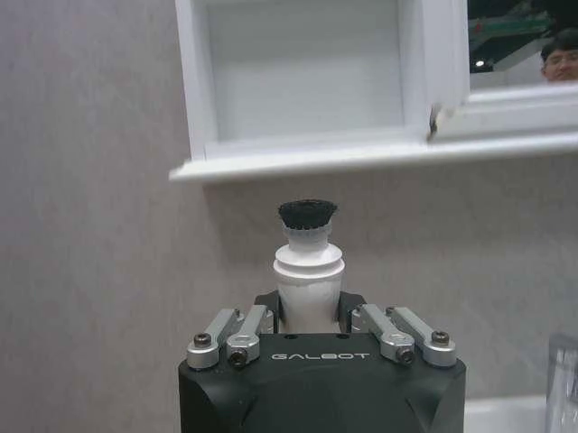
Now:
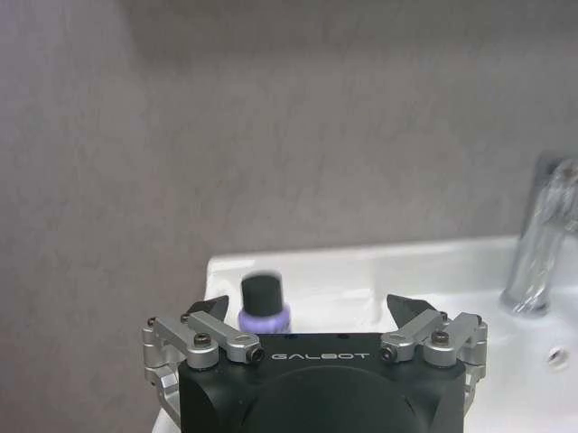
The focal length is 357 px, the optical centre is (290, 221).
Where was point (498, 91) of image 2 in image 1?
[509, 275]
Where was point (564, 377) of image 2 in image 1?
out of view
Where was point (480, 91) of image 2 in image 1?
[495, 275]
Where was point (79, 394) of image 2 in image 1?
out of view
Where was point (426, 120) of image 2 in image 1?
[452, 298]
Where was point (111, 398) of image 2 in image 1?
out of view
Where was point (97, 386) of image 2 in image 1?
out of view
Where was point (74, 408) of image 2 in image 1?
out of view
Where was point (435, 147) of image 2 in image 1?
[462, 319]
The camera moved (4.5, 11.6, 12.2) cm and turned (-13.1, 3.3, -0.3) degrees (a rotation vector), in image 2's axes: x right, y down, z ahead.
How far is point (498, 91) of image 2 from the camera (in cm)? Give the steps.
Same point in image 1: (509, 275)
Lens distortion: small
With the camera's turn undone = (509, 275) rotated by (13.1, -3.3, 0.3) degrees = (480, 194)
Parallax in y = 194 - 91 = 103 px
Pixels from centre = 194 - 221 = -27 px
Depth = (focal length × move down - pixels from centre × move ahead) / parallax = (357 × 11.6 - (-27) × 12.2) / 103 = (4141.2 - (-329.4)) / 103 = 4470.6 / 103 = 43.4 cm
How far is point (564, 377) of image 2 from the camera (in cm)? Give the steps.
Same point in image 1: out of view, so can't triangulate
Depth ≈ 40.7 cm
